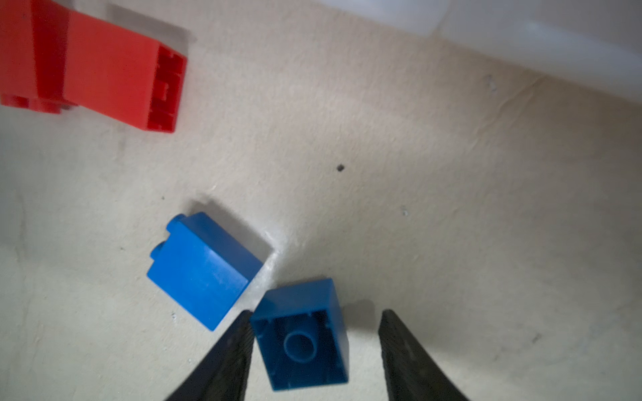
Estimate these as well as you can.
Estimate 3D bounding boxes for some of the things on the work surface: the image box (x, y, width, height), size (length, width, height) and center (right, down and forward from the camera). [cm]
red toy brick: [64, 13, 123, 119]; [3.9, 3.1, 1.5]; [-7.9, -4.8, 9.2] cm

